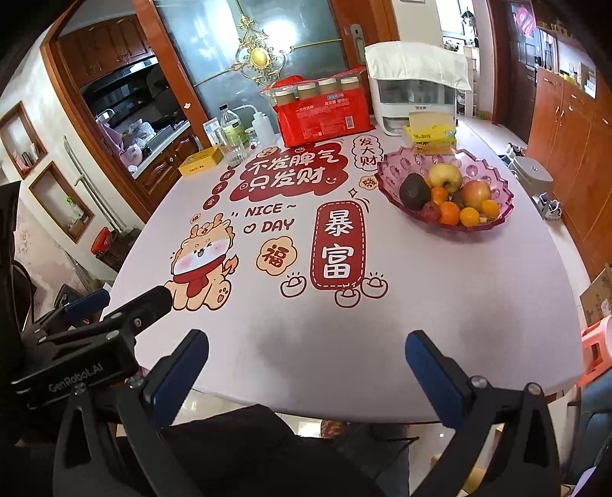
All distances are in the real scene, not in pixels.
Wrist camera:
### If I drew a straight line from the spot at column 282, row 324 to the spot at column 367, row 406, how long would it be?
176 mm

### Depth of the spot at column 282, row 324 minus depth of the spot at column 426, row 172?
-88 mm

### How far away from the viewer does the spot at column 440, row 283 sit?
319 mm

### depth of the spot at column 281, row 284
394 mm

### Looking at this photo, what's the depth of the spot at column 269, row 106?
744 mm

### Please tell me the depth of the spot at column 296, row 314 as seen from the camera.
355 mm

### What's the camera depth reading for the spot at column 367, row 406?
251 mm

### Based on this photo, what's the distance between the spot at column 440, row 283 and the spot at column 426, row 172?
266 mm

